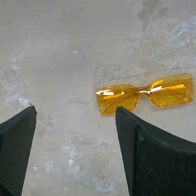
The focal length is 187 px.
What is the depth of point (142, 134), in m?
0.10
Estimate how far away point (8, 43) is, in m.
0.38
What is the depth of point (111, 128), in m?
0.32
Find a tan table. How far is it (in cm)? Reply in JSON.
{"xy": [65, 23], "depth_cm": 34.3}
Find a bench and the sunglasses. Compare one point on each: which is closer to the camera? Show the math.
Bench: at (65, 32), depth ≈ 34.3 cm
Sunglasses: at (144, 92), depth ≈ 28.5 cm
Compare the depths: 28.5 < 34.3
Closer: sunglasses
